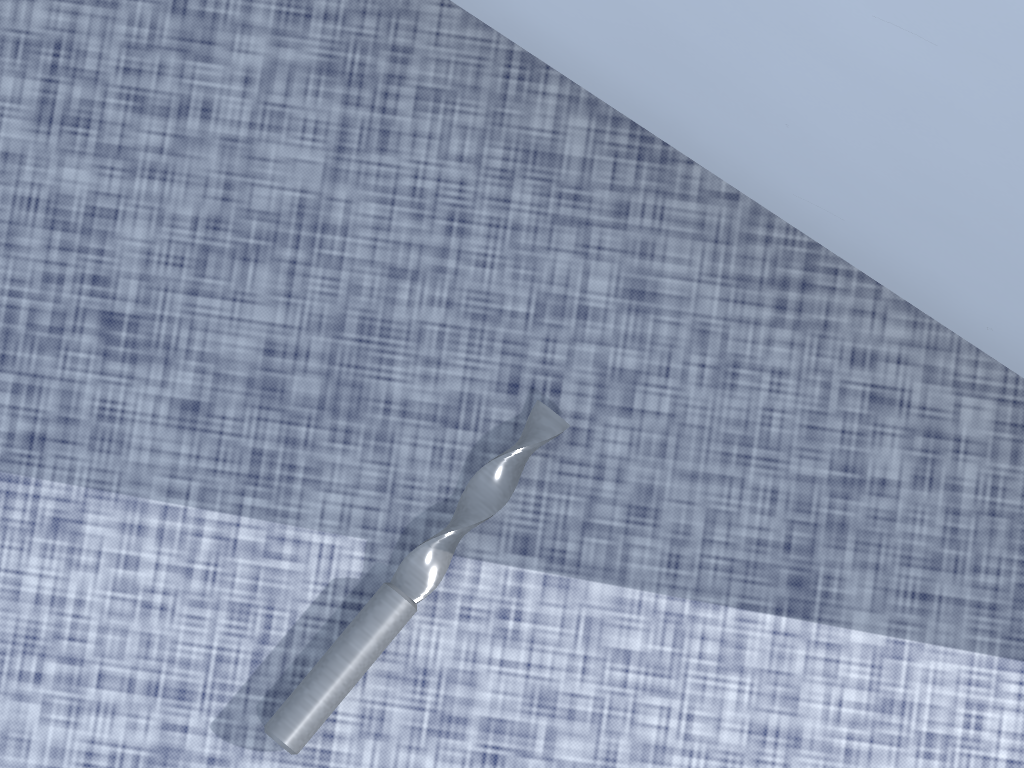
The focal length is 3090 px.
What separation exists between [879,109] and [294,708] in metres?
0.182

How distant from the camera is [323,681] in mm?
636

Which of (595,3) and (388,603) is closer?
(595,3)

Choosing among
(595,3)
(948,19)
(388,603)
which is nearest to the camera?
(948,19)

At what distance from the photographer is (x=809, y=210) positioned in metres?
0.640

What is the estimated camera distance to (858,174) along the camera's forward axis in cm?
59.3

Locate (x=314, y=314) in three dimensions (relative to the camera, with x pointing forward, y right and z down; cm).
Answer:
(65.7, -4.2, -1.5)

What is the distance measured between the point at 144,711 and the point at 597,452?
109mm

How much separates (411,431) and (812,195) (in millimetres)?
99

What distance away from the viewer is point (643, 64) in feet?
2.025

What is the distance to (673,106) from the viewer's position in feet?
2.074

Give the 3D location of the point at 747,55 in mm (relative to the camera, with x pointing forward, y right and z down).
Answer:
(567, 43, -60)

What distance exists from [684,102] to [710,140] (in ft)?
0.056

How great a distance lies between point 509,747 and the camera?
64.3 cm

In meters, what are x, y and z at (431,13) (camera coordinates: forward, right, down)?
(0.667, -0.017, -0.080)

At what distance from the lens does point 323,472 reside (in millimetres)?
652

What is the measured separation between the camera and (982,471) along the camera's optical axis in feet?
2.140

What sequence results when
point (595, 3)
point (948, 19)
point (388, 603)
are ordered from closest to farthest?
point (948, 19) < point (595, 3) < point (388, 603)

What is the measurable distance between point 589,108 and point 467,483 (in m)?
0.085

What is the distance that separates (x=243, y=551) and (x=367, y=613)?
0.101ft

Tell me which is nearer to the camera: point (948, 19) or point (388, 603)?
point (948, 19)

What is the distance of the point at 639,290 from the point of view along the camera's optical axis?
0.658 meters
